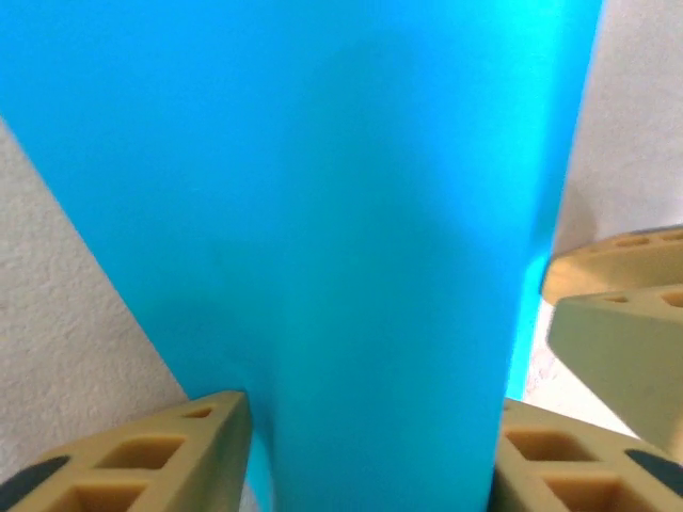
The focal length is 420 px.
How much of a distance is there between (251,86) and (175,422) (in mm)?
60

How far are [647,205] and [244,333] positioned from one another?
0.549ft

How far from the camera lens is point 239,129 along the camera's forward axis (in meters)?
0.067

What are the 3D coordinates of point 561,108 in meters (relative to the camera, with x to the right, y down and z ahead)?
(0.062, -0.040, 0.115)

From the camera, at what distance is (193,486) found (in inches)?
2.44

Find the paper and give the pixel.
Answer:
(320, 213)

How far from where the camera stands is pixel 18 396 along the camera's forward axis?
73 mm

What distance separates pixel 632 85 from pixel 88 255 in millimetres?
160

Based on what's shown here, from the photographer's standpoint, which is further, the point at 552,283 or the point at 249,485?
the point at 552,283

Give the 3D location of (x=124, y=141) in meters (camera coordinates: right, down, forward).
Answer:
(-0.033, -0.018, 0.065)

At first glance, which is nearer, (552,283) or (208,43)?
(208,43)

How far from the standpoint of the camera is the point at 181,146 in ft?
0.220

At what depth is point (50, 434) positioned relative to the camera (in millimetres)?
78

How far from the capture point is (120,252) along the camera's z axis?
0.072 m

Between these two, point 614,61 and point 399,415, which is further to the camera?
point 614,61

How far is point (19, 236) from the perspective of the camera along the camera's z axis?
0.065 metres

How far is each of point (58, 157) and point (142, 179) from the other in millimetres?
12

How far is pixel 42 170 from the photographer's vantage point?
0.207 ft
